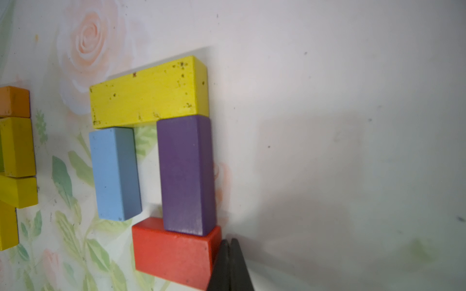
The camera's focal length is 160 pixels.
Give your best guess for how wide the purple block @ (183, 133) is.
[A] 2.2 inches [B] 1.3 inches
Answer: B
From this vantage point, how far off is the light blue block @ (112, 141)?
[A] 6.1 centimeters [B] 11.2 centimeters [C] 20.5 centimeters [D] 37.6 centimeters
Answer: B
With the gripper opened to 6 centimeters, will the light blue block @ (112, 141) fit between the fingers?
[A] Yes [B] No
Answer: A
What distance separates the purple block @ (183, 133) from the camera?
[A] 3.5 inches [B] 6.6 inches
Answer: A
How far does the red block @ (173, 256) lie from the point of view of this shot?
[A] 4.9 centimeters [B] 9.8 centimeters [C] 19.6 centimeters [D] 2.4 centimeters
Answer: B
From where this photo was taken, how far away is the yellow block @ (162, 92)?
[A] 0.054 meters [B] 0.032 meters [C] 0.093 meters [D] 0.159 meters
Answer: C
